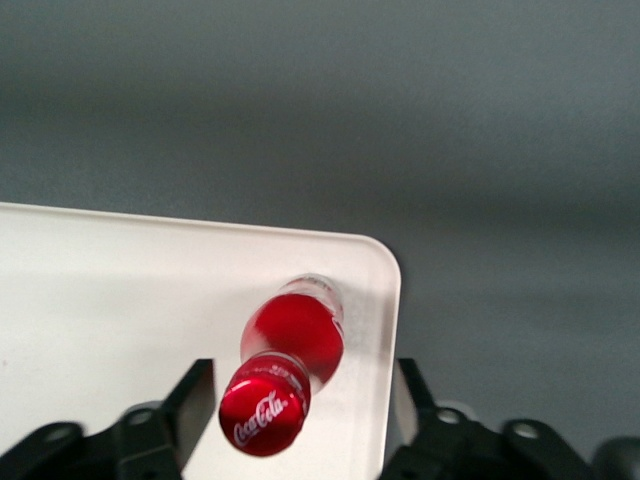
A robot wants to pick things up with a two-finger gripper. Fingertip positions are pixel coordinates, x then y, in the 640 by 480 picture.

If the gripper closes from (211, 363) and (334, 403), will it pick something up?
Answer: Yes

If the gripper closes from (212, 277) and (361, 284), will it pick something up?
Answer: No

